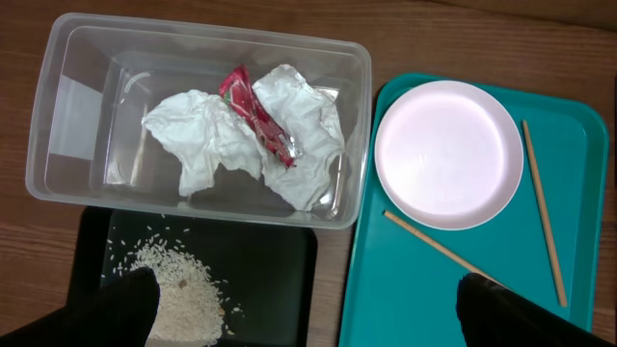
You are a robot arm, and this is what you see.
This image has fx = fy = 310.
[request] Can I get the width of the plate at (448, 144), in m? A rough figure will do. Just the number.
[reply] 0.19
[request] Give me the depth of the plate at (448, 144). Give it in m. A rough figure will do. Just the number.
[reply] 0.41
